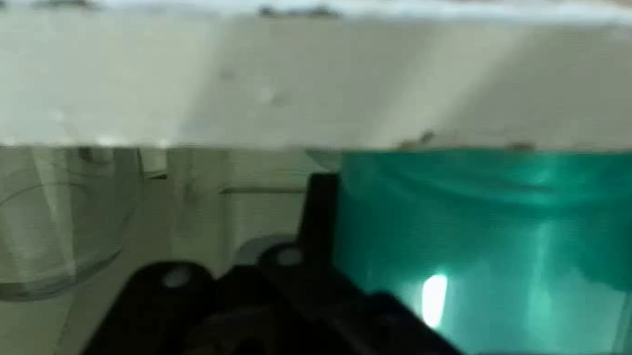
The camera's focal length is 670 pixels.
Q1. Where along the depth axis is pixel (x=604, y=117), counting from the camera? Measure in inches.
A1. 3.3 inches

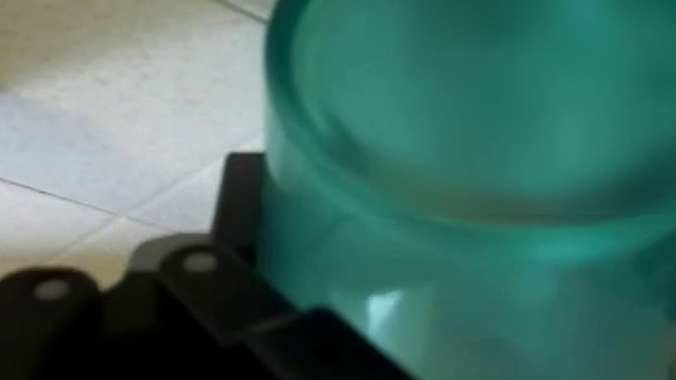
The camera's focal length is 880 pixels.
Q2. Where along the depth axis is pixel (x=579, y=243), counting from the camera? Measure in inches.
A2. 4.5 inches

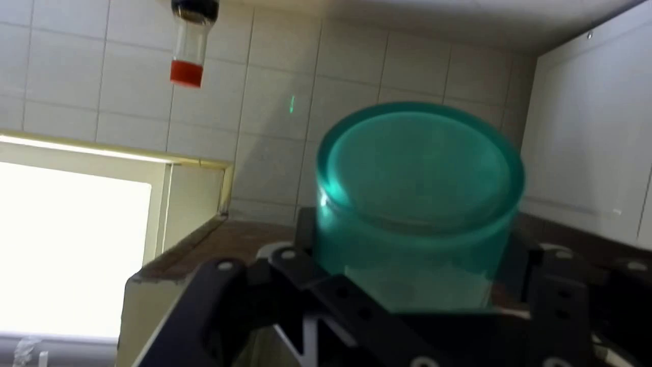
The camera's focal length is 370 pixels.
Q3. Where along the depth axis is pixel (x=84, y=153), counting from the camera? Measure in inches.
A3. 23.5 inches

